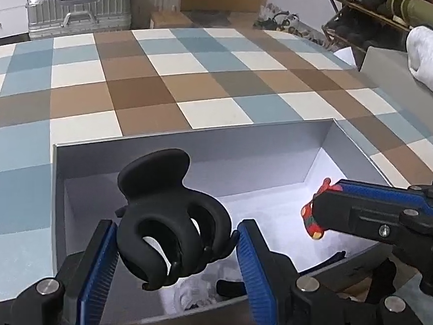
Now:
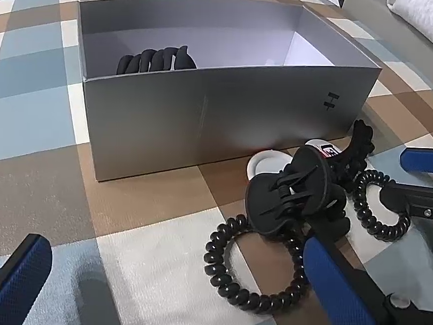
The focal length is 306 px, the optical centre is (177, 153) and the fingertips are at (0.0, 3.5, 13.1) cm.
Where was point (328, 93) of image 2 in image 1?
[353, 268]
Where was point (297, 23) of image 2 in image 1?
[322, 139]
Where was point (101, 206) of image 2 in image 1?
out of view
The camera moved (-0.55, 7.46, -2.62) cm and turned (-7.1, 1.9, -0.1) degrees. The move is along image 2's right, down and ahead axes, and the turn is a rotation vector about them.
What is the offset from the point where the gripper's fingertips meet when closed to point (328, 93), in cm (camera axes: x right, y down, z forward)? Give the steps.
Match in image 1: (353, 268)
Lens distortion: too large to triangulate
Depth by eye ≈ 16.1 cm
Right of the camera ≈ 8.8 cm
Down from the camera ≈ -3.5 cm
From the fingertips = (right, down, depth) − fingertips = (8.8, -3.5, 16.1) − (0.0, 3.5, 13.1) = (8.8, -7.0, 3.0) cm
Between the fingers? no
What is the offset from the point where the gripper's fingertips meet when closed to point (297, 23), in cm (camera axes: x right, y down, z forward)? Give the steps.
Match in image 1: (322, 139)
Lens distortion: too large to triangulate
Depth by eye ≈ 22.9 cm
Right of the camera ≈ 10.2 cm
Down from the camera ≈ -11.1 cm
From the fingertips = (right, down, depth) − fingertips = (10.2, -11.1, 22.9) − (0.0, 3.5, 13.1) = (10.2, -14.6, 9.8) cm
Between the fingers? no
